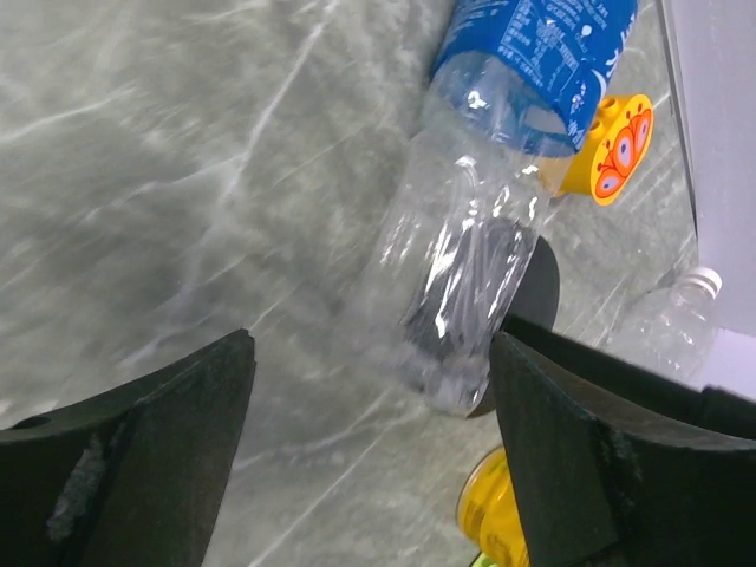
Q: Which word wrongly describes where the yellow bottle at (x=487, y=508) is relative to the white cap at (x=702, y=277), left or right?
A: Right
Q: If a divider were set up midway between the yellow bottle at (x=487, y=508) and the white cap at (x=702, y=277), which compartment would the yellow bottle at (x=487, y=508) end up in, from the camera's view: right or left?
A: Left
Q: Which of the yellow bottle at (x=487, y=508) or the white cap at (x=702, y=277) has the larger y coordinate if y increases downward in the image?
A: The yellow bottle
